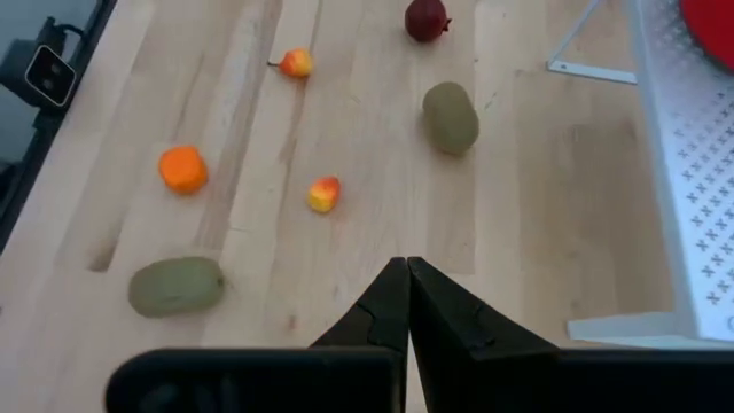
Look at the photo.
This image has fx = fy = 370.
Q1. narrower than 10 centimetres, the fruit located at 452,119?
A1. yes

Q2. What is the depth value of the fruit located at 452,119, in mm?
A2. approximately 356 millimetres

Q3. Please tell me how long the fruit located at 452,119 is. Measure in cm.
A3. approximately 7.2 centimetres

